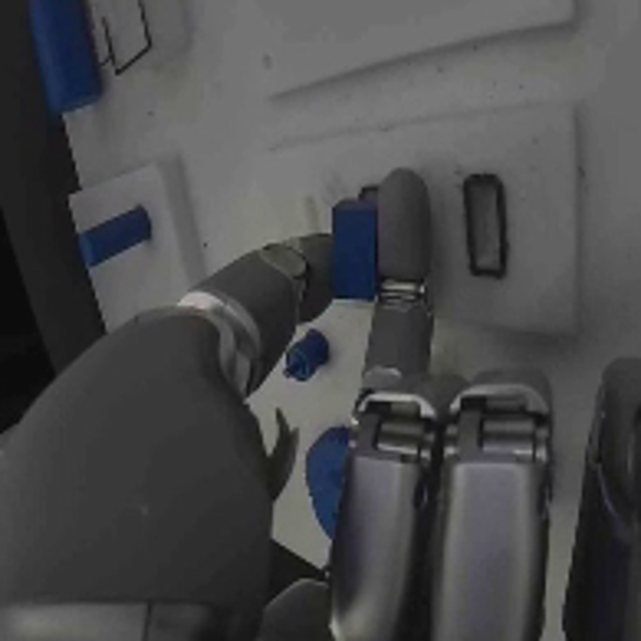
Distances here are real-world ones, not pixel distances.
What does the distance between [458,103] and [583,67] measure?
35mm

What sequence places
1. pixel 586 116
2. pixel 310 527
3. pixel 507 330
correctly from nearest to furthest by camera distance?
pixel 586 116 → pixel 507 330 → pixel 310 527

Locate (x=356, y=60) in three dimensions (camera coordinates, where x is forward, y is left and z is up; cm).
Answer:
(12.2, -1.0, 6.0)

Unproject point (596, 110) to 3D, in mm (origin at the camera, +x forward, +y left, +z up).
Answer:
(92, -66, 41)

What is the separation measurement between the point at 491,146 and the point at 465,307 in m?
0.039

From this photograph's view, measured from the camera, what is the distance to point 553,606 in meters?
0.147

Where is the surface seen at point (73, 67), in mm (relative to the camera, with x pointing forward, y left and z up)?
(213, 135, 113)

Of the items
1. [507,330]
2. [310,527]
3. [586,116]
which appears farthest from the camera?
[310,527]

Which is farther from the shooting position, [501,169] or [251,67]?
[251,67]

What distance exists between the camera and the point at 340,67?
0.413 ft

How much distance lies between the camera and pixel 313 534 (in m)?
0.251

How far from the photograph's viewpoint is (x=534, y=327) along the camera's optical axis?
0.377ft

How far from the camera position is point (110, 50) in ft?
0.612

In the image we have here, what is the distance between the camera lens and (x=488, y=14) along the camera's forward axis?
0.094 metres

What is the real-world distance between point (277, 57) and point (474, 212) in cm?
7.6

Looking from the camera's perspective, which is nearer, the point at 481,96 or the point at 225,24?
the point at 481,96

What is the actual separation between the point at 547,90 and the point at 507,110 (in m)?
0.011

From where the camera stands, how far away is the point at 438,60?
0.373 ft

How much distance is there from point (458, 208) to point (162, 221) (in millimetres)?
151

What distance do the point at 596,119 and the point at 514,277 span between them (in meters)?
0.039

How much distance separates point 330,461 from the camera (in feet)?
0.635

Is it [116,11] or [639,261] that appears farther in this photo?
[116,11]

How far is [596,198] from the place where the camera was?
0.099 m
